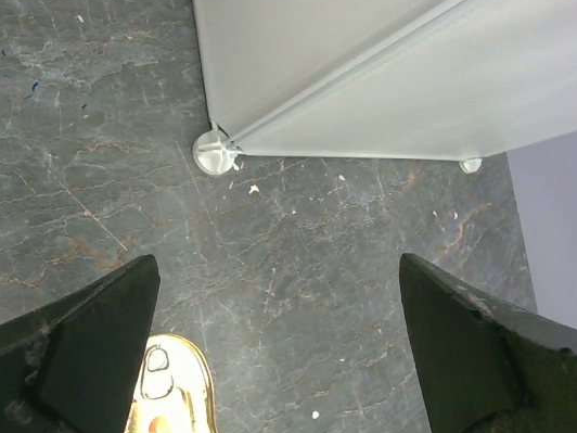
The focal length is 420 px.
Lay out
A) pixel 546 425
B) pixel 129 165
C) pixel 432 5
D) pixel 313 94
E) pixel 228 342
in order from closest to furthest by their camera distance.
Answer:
pixel 546 425, pixel 432 5, pixel 313 94, pixel 129 165, pixel 228 342

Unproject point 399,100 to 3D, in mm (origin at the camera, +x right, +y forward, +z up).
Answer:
(75, 284, 78)

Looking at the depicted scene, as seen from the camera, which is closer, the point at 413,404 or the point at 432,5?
the point at 432,5

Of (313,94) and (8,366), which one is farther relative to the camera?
(313,94)

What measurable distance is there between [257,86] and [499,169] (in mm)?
507

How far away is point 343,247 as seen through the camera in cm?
42.4

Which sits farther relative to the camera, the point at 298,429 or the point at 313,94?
the point at 298,429

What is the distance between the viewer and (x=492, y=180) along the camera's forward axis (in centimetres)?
64.0

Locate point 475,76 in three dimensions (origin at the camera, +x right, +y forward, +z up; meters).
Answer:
(0.116, 0.260, 0.087)

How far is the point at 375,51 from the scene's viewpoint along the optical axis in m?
0.21

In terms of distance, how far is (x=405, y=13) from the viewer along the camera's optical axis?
7.71 inches

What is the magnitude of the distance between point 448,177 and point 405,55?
0.39m

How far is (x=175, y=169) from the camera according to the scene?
1.078 ft

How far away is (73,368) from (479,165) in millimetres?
601

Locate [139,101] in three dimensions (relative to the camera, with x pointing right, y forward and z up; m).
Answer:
(-0.114, 0.320, 0.088)

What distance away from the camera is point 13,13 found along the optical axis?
10.87 inches

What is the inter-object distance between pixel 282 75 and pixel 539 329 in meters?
0.23

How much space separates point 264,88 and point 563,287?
622 millimetres

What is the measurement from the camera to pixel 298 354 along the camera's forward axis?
370 mm

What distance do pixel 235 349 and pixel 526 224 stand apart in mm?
565

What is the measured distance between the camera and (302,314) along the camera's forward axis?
379mm

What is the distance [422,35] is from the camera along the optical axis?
0.645 ft

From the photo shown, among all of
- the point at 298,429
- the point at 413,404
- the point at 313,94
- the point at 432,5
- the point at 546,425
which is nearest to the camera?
the point at 546,425
